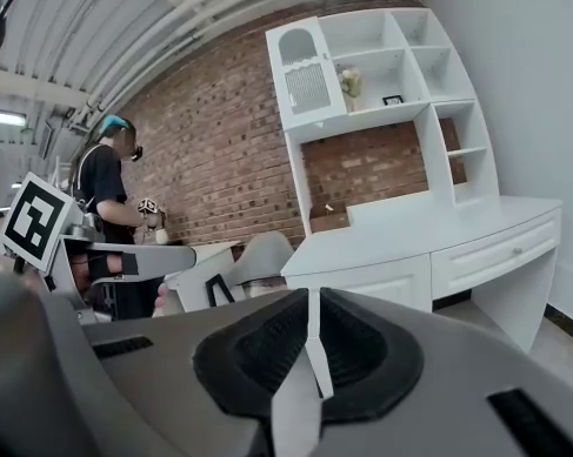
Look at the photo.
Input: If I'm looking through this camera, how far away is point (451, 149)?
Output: It's roughly 71.5 centimetres from the lens.
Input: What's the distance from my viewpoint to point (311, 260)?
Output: About 53.8 centimetres from the camera.
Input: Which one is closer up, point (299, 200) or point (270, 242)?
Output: Point (299, 200) is nearer the lens.
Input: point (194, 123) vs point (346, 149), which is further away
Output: Point (194, 123) is further away.
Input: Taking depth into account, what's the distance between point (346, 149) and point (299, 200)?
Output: My estimate is 47.1 centimetres.
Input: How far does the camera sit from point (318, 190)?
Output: It's roughly 105.3 centimetres from the lens.
